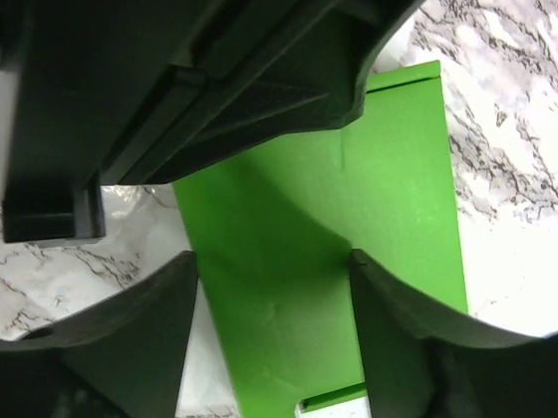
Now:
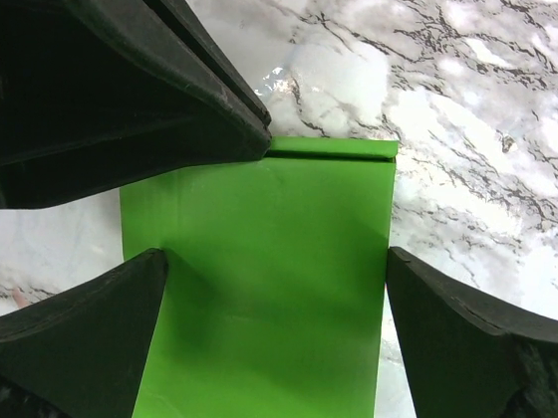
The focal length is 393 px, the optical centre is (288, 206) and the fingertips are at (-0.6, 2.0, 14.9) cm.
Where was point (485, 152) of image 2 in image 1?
[482, 123]
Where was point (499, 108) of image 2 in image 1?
[500, 84]
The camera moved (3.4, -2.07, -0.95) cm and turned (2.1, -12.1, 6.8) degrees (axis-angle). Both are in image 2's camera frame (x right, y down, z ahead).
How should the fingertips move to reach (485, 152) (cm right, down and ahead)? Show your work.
Match in image 1: (482, 123)
Lens distortion: small
Corrected for the turn = (482, 123) rotated by (-2.1, 12.1, -6.8) degrees = (584, 97)
Disparity in x = 584 - 485 = 99 px
Pixels from centre = 584 - 288 = 296 px
Depth = (focal length * move right - pixels from centre * move ahead) / disparity = (393 * 3.4 - 296 * (-0.95)) / 99 = (1336.2 - (-281.2)) / 99 = 1617.4 / 99 = 16.3 cm
Right of the camera = (x - centre x) * depth / focal length = (485 - 288) * 16.3 / 393 = 8.2 cm
Down from the camera = (y - centre y) * depth / focal length = (152 - 206) * 16.3 / 393 = -2.2 cm
From the fingertips = (right, down, depth) - fingertips = (8.2, -2.2, 16.3) - (-0.6, 2.0, 14.9) = (8.8, -4.2, 1.4) cm
Between the fingers? no
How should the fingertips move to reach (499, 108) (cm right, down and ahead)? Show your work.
Match in image 1: (500, 84)
Lens distortion: small
Corrected for the turn = (500, 84) rotated by (-2.1, 12.1, -6.8) degrees = (600, 50)
Disparity in x = 600 - 499 = 101 px
Pixels from centre = 600 - 288 = 312 px
Depth = (focal length * move right - pixels from centre * move ahead) / disparity = (393 * 3.4 - 312 * (-0.95)) / 101 = (1336.2 - (-296.4)) / 101 = 1632.6 / 101 = 16.2 cm
Right of the camera = (x - centre x) * depth / focal length = (499 - 288) * 16.2 / 393 = 8.7 cm
Down from the camera = (y - centre y) * depth / focal length = (108 - 206) * 16.2 / 393 = -4.0 cm
From the fingertips = (right, down, depth) - fingertips = (8.7, -4.0, 16.2) - (-0.6, 2.0, 14.9) = (9.3, -6.0, 1.3) cm
Between the fingers? no
